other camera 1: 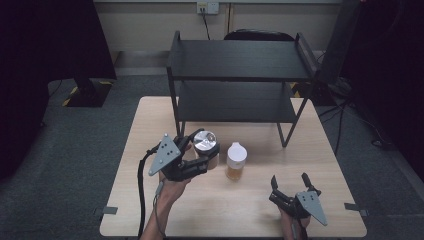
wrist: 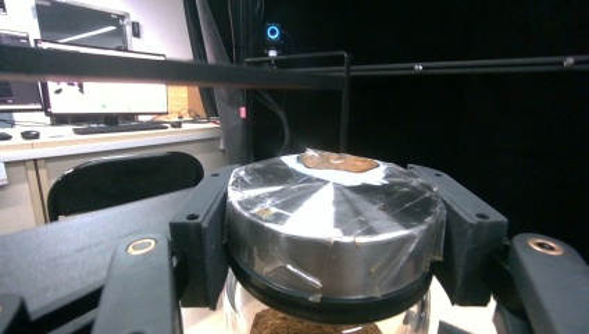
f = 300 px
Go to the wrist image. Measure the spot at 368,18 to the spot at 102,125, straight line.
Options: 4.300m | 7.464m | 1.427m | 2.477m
1.427m

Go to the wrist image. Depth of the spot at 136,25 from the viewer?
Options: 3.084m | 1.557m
3.084m

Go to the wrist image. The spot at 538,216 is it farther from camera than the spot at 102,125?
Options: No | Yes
No

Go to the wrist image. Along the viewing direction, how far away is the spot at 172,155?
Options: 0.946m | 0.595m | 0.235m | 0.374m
0.946m

